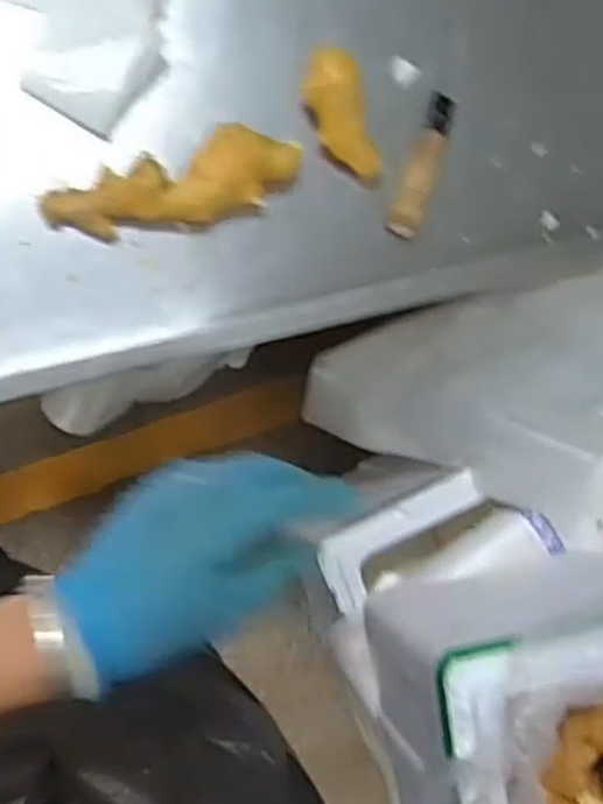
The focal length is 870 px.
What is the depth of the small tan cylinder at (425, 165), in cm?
64.7
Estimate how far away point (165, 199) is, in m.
0.597
